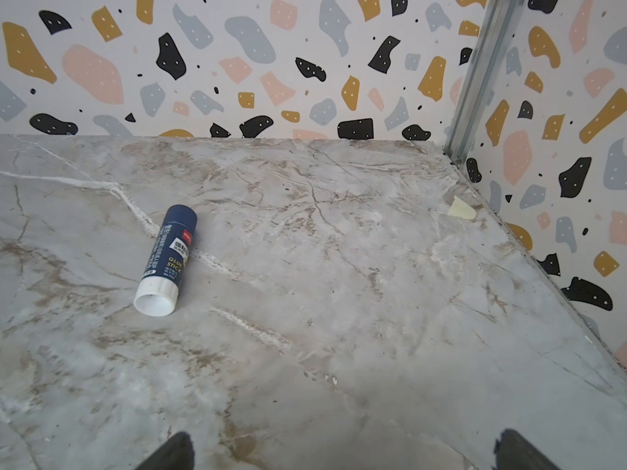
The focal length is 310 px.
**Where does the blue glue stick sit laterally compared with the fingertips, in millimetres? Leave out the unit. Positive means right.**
-130

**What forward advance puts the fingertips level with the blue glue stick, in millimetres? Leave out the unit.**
146

